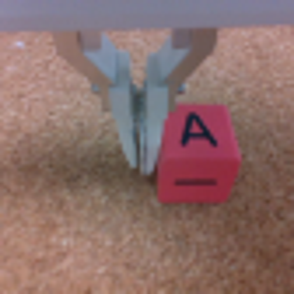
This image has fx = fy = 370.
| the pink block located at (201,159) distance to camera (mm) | 156 |
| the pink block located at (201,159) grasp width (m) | 0.033 |
